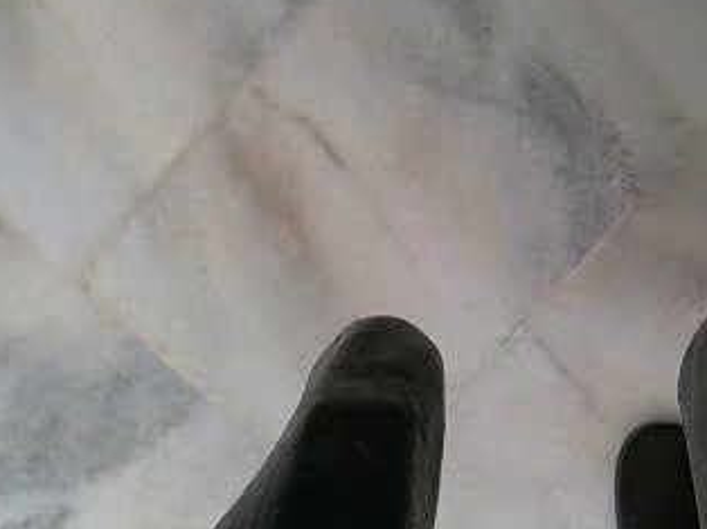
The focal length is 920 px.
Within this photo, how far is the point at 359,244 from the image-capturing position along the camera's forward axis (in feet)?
2.18

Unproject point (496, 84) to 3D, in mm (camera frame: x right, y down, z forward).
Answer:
(101, -127, 648)

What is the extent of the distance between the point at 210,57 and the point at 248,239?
5.39 inches

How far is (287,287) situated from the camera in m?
0.67

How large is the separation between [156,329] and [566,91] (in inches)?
13.40

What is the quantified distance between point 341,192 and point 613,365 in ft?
0.75

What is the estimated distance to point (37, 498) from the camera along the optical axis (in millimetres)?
706

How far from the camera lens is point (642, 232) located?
2.021 feet

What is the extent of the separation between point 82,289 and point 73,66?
0.542 feet

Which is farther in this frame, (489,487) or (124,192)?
(124,192)

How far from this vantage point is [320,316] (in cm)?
66.6

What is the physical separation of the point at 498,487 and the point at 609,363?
0.379 ft

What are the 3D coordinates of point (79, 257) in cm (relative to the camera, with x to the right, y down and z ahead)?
(-19.7, -0.4, 71.1)

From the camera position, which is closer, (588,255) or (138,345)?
(588,255)

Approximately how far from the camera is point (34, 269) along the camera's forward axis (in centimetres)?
71.9

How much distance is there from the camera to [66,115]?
721 millimetres

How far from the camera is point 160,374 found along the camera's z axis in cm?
69.0

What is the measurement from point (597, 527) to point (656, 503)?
0.206 feet

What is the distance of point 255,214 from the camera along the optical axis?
683 millimetres

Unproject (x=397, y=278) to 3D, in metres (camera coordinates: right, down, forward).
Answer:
(0.032, 0.010, 0.655)
